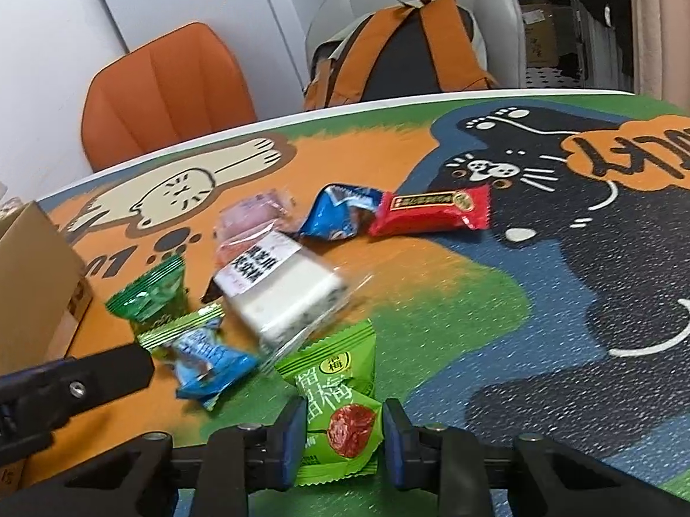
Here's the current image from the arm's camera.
camera-to-red candy bar at pixel (x=465, y=208) distance	24 cm.
length estimate for the red candy bar at pixel (x=465, y=208)	7 cm.
closest between the box at pixel (x=536, y=15) and the backpack at pixel (x=406, y=49)	The backpack.
